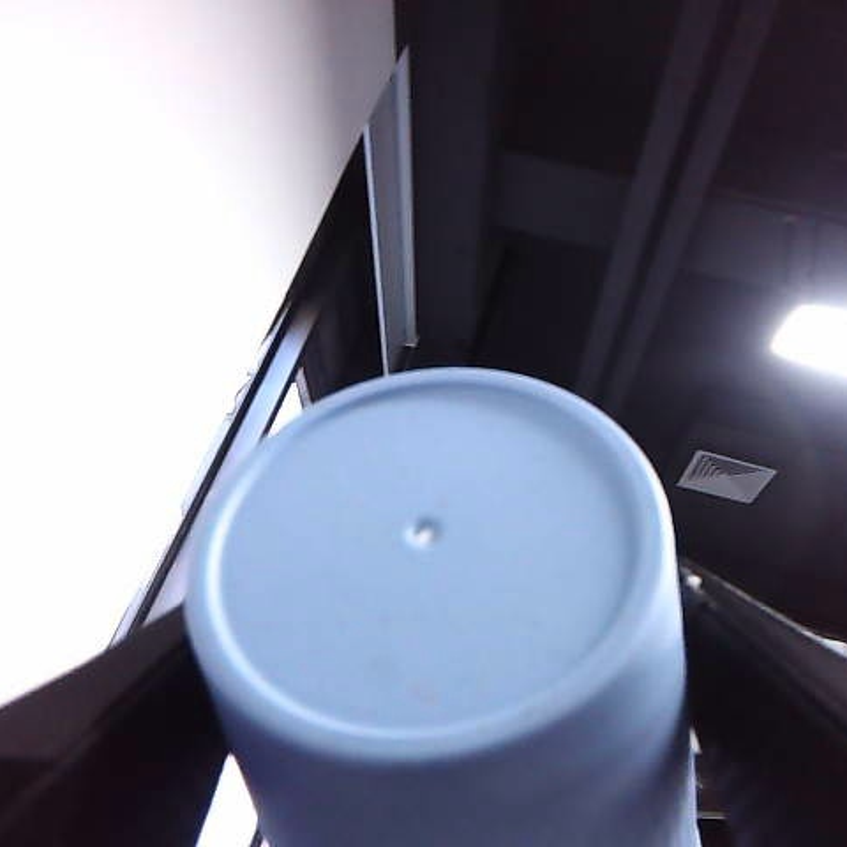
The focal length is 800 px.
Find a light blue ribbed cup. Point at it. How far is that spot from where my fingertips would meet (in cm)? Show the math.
Where the fingertips would meet: pixel (460, 586), depth ≈ 13.3 cm
Light blue ribbed cup: pixel (434, 600), depth ≈ 9.1 cm
Ahead = object depth - fingertip depth = 9.1 - 13.3 = -4.2 cm
Right of the fingertips ≈ -0.3 cm
Down from the fingertips ≈ -0.7 cm
Straight-line distance = √(ahead² + right² + down²) = √((-4.2)² + (-0.3)² + (-0.7)²) = 4.3 cm
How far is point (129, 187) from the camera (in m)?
1.05
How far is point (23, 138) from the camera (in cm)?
84.9
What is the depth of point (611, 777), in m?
0.09
